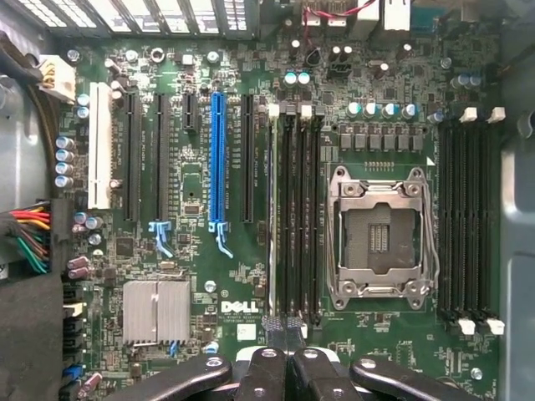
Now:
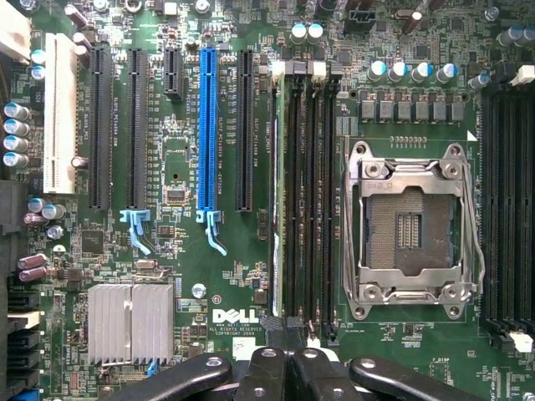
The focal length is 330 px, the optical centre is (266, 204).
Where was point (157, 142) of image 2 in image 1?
[176, 167]
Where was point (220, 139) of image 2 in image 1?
[227, 164]
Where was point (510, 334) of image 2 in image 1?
[458, 321]
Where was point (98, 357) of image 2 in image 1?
[130, 339]
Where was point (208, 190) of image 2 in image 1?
[218, 206]
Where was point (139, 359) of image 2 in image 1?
[163, 341]
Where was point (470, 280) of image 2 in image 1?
[428, 277]
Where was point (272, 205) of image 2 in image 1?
[269, 218]
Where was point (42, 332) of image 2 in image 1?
[84, 320]
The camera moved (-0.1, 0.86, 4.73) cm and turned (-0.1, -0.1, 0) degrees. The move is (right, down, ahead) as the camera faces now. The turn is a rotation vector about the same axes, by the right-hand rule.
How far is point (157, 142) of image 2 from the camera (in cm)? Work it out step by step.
Same point in image 1: (176, 167)
Lens distortion: small
Without the rotation = (176, 167) rotated by (0.1, 0.1, 0) degrees = (177, 166)
Shift in y = 166 - 142 = 24 px
Pixels from centre = 166 - 204 = -38 px
Depth = (focal length * move down - pixels from centre * move ahead) / shift = (330 * 0.86 - (-38) * 4.73) / 24 = (283.8 - (-179.74)) / 24 = 463.54 / 24 = 19.3 cm
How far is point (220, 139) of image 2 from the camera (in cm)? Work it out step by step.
Same point in image 1: (227, 164)
Lens distortion: small
Without the rotation = (227, 164) rotated by (0.1, 0.1, 0) degrees = (228, 163)
Shift in y = 163 - 139 = 24 px
Pixels from centre = 163 - 204 = -41 px
Depth = (focal length * move down - pixels from centre * move ahead) / shift = (330 * 0.86 - (-41) * 4.73) / 24 = (283.8 - (-193.93)) / 24 = 477.73 / 24 = 19.9 cm
